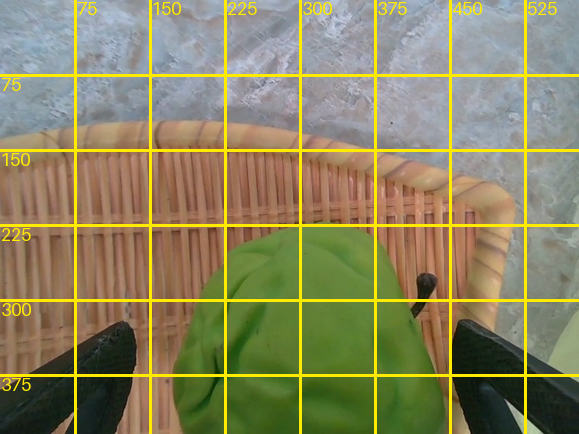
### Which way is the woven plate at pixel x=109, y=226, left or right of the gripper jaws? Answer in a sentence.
Relative to the end effector, the woven plate at pixel x=109, y=226 falls on the left.

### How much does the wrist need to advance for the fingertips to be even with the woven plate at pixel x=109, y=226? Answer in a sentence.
The approach depth from the fingertips to the woven plate at pixel x=109, y=226 is about 4.0 centimeters.

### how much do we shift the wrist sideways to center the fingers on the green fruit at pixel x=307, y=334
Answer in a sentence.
Seen from the wrist camera, the green fruit at pixel x=307, y=334 is offset from the fingertips by 0.3 centimeters right.

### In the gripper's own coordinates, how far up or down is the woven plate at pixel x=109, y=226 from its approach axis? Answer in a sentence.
The TCP, moving up or down in the tool frame to center on the woven plate at pixel x=109, y=226, needs to go 1.3 centimeters up.

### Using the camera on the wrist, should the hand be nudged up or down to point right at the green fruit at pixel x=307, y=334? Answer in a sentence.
For the fingers to point right at the green fruit at pixel x=307, y=334, the wrist-cam view says move up.

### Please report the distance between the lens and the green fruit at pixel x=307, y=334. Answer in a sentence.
The z-distance from the camera to the green fruit at pixel x=307, y=334 is 7.2 centimeters.

